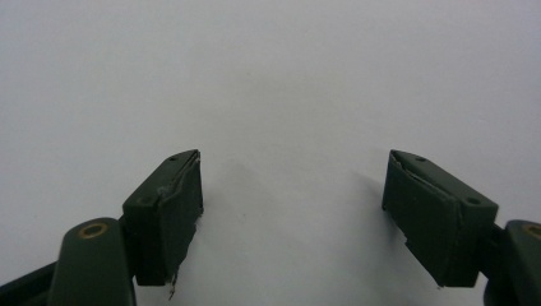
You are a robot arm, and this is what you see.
Tell me the distance from the camera to the point at (x=295, y=151). A rough figure will do.

0.12 m

If you measured straight from the point at (x=245, y=179) to the point at (x=343, y=195) with a ruler, what would you get? A rough figure will do.

0.04 m

So how much further back is the point at (x=269, y=38) than the point at (x=58, y=241), then? A rough figure will do.

0.05 m

Give the depth of the point at (x=406, y=105) relative to the camera. A rough figure will do.

0.14 m

distance from camera to the point at (x=245, y=179)? A rough figure will do.

0.12 m

Range to the point at (x=343, y=195)? A rough figure will do.

0.11 m

Let me know the depth of the point at (x=380, y=156). A rough figure will do.

0.12 m

